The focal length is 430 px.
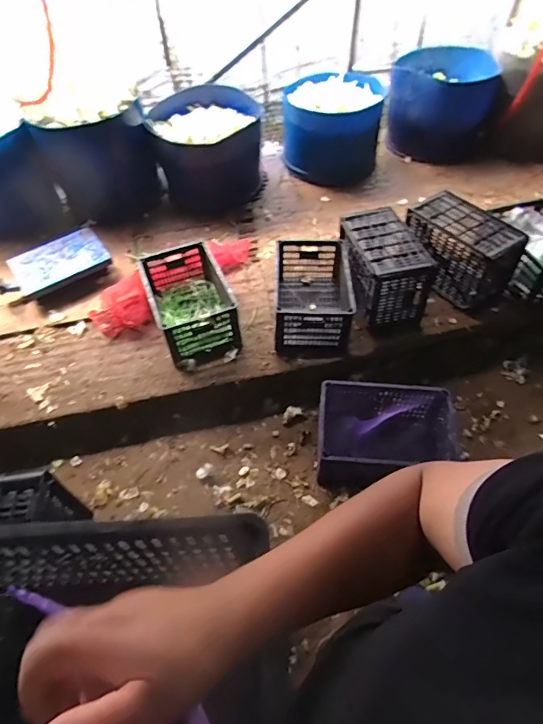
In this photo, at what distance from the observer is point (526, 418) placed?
1.537 m

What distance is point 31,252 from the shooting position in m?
1.904

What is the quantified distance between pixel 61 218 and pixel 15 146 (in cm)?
37.1

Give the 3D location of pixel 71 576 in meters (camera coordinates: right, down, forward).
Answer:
(-0.258, 0.277, 0.552)

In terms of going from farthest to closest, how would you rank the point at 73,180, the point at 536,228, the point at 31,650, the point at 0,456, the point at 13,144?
the point at 73,180 > the point at 13,144 > the point at 536,228 > the point at 0,456 > the point at 31,650

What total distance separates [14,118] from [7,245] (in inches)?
23.42

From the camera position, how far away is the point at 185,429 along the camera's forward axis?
167.0 cm

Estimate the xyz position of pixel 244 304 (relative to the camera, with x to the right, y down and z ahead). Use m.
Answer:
(-0.119, -0.248, 1.857)

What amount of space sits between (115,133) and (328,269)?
1268mm

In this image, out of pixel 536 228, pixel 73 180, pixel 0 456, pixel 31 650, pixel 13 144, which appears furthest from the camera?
pixel 73 180

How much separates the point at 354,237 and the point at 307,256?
221 millimetres

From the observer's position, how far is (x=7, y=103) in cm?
212.9

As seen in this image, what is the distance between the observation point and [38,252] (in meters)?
1.903

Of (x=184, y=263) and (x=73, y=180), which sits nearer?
(x=184, y=263)

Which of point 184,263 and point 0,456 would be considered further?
point 184,263

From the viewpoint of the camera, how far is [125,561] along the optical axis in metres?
0.514

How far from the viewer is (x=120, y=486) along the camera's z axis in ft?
4.884

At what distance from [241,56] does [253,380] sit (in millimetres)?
1926

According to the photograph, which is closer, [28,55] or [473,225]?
[473,225]

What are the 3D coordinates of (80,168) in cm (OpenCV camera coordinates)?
(-96.3, -97.4, 215.8)

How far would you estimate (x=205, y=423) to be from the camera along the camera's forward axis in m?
1.690

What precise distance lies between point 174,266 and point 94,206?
812mm

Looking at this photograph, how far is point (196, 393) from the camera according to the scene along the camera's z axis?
5.414ft
